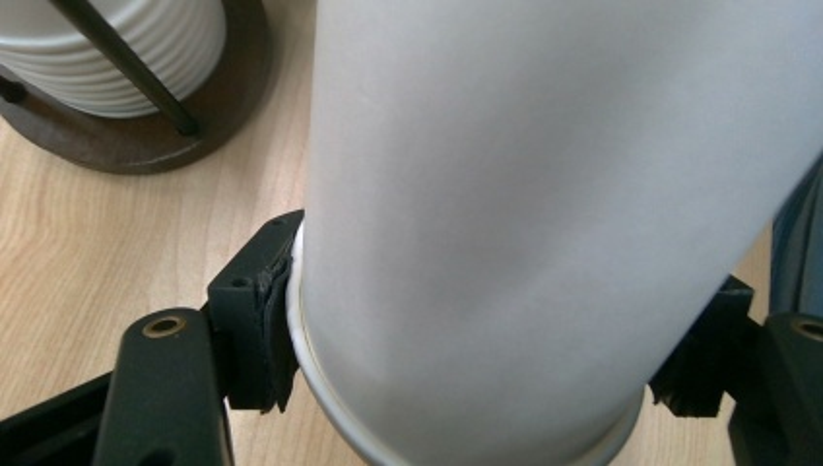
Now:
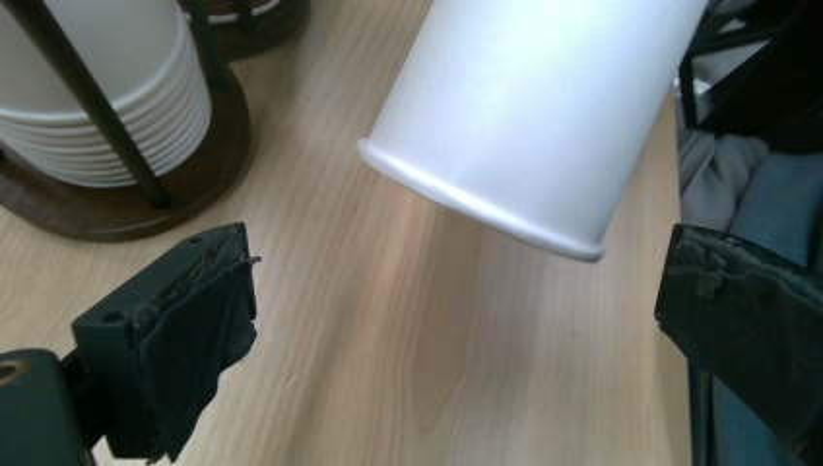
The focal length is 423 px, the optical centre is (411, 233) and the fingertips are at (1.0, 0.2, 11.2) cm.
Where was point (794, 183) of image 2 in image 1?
out of view
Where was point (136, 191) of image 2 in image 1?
[161, 119]
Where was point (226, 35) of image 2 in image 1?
out of view
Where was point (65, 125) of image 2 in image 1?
[67, 50]
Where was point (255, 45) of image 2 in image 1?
out of view
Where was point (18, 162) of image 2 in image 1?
[41, 96]
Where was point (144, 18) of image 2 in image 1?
out of view
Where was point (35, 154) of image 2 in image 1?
[49, 85]
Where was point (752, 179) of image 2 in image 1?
out of view
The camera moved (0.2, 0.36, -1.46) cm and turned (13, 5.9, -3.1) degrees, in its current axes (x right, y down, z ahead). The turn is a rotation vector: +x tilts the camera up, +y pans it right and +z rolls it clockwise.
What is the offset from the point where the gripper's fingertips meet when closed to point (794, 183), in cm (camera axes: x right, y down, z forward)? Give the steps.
In image 1: out of view, so can't triangulate
Depth: about 24.2 cm
Right of the camera: about 22.2 cm
Down from the camera: about -2.9 cm
From the fingertips = (right, down, depth) - fingertips = (22.2, -2.9, 24.2) - (1.0, 0.2, 11.2) = (21.2, -3.1, 13.0) cm
Is that point where the fingertips would close? no
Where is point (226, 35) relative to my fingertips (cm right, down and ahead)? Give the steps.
In image 1: out of view, so can't triangulate
Depth: about 21.0 cm
Right of the camera = (x - centre x) * depth / focal length = (226 - 411) * 21.0 / 423 = -9.2 cm
Down from the camera = (y - centre y) * depth / focal length = (35 - 233) * 21.0 / 423 = -9.8 cm
From the fingertips = (right, down, depth) - fingertips = (-9.2, -9.8, 21.0) - (1.0, 0.2, 11.2) = (-10.2, -10.0, 9.8) cm
Is that point where the fingertips would close? no
